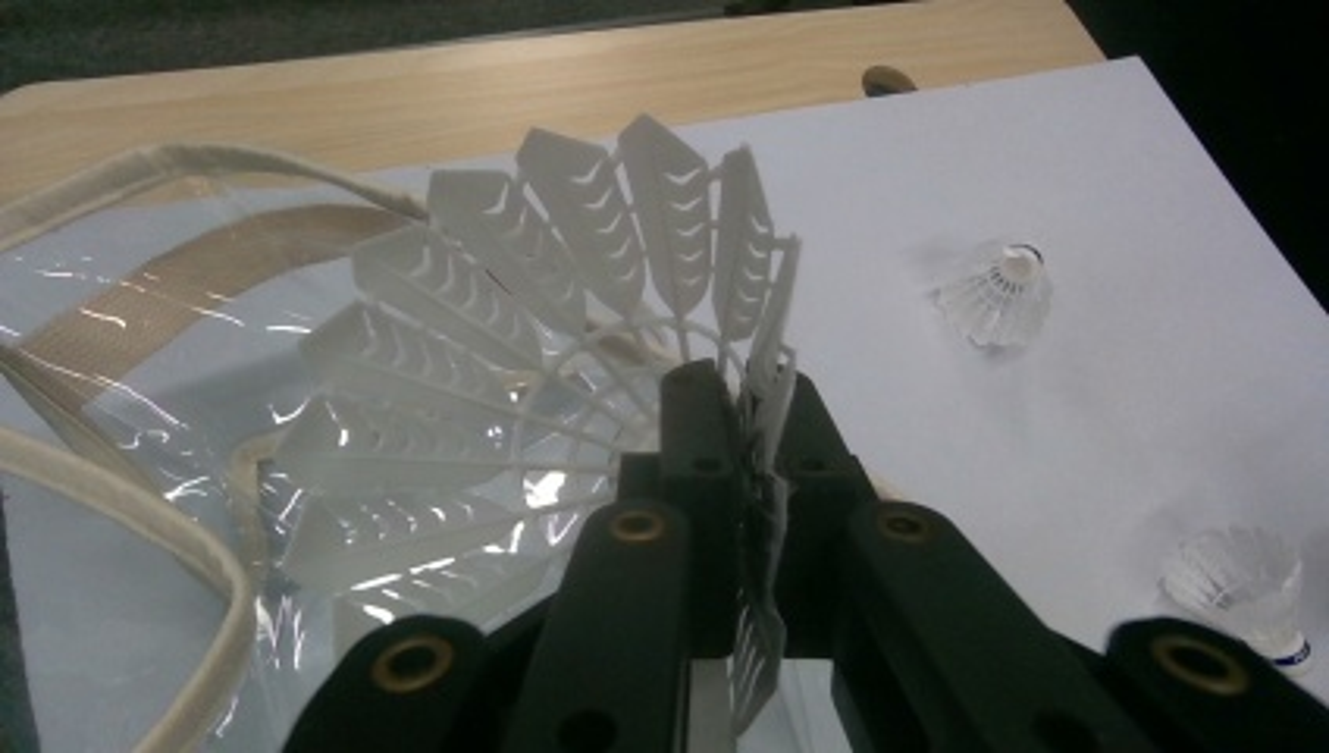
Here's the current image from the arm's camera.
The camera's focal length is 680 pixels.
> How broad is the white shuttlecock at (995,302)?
2.8 inches.
